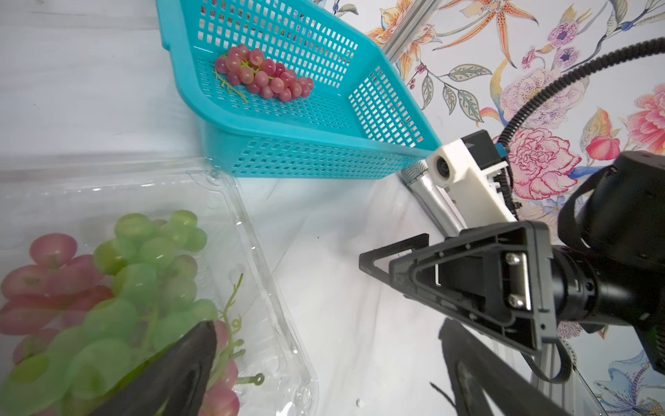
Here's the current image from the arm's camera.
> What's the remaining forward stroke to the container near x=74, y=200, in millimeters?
Roughly 89 millimeters ahead of the tips.
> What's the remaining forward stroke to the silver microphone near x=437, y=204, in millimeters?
Roughly 318 millimeters ahead of the tips.
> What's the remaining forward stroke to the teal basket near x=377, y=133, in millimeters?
Roughly 365 millimeters ahead of the tips.
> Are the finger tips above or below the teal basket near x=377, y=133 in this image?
The finger tips appear below the teal basket near x=377, y=133 in the image.
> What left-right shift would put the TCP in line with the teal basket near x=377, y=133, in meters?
Something like 0.087 meters right.
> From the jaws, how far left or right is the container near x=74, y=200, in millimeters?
Maybe 184 millimeters left.
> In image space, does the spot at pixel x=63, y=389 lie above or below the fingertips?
In the photo, the spot at pixel x=63, y=389 is below the fingertips.
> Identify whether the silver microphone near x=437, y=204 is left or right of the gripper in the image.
right
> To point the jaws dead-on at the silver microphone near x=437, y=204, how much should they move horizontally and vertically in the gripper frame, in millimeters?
Go 198 millimeters right and 107 millimeters down.
